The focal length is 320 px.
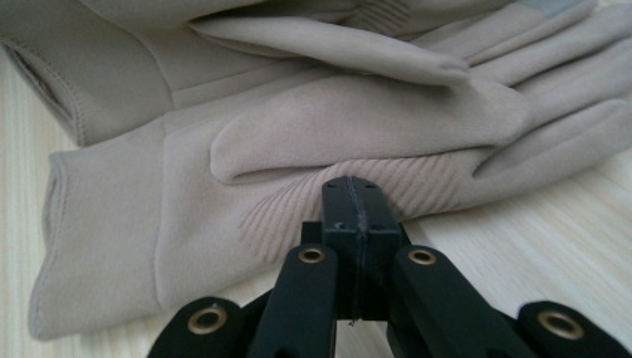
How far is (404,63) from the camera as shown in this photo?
0.09 m

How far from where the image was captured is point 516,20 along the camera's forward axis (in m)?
0.13

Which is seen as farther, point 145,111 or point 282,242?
point 145,111

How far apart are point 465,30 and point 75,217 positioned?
6.84 inches

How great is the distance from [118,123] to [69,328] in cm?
9.4

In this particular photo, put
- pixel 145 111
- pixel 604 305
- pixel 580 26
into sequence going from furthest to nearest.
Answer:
1. pixel 145 111
2. pixel 580 26
3. pixel 604 305

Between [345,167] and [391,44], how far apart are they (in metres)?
0.04

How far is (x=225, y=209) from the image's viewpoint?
110 millimetres

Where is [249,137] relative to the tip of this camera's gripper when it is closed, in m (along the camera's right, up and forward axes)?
(-0.032, 0.023, 0.004)

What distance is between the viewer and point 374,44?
9.5 centimetres

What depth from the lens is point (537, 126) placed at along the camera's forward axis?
0.11 metres

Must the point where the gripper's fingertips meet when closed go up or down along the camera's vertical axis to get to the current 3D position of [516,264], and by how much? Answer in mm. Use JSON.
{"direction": "down", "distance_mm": 19}

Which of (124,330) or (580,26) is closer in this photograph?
(124,330)

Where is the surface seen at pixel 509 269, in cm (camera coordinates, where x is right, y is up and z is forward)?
(6.2, -2.9, 10.3)

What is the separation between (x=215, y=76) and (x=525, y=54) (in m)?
0.13

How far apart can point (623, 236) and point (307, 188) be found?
0.10 meters

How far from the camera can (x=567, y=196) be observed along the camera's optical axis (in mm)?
95

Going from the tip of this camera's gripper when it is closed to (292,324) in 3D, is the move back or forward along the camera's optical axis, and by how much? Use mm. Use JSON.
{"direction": "back", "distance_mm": 61}

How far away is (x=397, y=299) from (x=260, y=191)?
6.0 cm

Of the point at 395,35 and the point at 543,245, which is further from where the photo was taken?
the point at 395,35

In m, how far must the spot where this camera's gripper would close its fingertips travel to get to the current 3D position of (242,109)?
0.06

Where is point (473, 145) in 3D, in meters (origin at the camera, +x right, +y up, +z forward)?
(0.050, 0.011, 0.101)

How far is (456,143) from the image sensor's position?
4.01 inches

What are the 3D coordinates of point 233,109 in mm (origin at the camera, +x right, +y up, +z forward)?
(-37, 32, 145)

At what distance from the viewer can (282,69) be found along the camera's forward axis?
0.15m

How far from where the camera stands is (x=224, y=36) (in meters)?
0.11

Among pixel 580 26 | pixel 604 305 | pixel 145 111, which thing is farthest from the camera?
pixel 145 111
